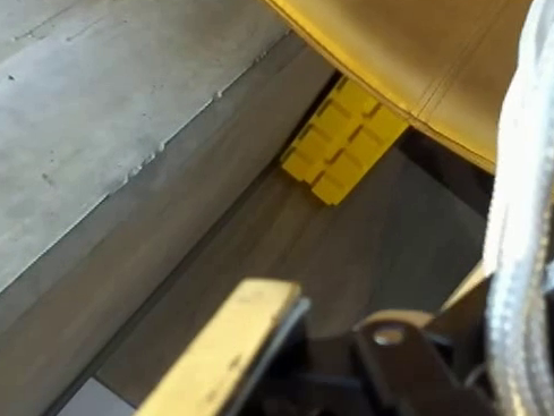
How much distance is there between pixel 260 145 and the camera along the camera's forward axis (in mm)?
1262

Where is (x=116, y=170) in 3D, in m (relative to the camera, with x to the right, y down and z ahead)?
(-0.132, -0.031, 0.712)

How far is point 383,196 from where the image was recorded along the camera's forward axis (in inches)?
67.71

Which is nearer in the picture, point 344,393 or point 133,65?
point 344,393

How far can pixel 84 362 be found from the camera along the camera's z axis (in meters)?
1.228

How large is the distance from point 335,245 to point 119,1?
2.859ft

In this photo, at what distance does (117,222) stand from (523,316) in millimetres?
607

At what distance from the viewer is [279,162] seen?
5.501 ft

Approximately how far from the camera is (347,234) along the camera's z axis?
5.373ft

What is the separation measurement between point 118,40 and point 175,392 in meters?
0.722

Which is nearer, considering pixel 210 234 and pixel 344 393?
pixel 344 393

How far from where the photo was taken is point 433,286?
1619mm

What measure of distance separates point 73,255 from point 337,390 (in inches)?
22.83

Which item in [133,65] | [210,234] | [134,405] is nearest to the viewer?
[133,65]

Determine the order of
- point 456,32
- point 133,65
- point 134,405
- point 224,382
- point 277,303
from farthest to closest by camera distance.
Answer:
point 134,405 > point 133,65 > point 456,32 > point 277,303 > point 224,382

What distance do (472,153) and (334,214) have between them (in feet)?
3.484

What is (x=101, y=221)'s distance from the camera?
0.695 meters

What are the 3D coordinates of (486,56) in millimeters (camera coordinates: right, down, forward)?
(162, -117, 626)

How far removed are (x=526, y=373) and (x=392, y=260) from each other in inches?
59.42

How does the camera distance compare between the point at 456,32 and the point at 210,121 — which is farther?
the point at 210,121

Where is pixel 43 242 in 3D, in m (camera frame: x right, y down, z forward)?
(-0.173, 0.026, 0.649)

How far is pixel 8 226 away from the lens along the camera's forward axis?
64.4cm

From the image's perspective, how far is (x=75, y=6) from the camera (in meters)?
0.803
